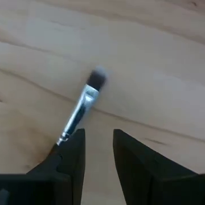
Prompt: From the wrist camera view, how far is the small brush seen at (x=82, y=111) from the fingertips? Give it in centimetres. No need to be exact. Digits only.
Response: 2

